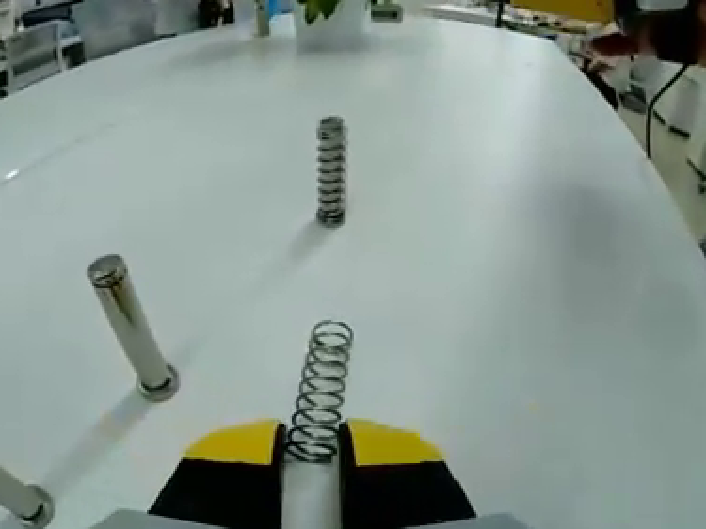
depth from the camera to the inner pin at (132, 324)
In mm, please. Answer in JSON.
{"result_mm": 106}

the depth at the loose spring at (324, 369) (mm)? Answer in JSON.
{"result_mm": 144}

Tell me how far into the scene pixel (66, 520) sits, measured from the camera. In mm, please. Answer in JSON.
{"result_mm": 84}

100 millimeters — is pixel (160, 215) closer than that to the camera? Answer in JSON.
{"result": false}

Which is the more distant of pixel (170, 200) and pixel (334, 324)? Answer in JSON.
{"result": "pixel (170, 200)"}

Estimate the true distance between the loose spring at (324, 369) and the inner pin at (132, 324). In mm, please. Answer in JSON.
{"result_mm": 71}

